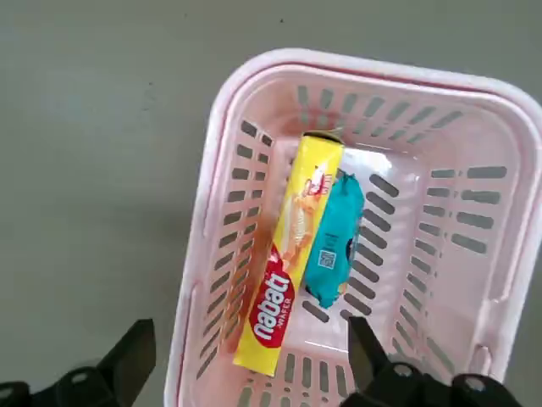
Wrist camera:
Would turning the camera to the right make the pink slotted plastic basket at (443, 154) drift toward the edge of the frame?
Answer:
No.
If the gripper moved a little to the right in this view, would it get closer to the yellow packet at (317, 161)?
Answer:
Yes.
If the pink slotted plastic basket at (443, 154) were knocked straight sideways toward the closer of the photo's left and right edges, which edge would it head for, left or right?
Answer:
Right.
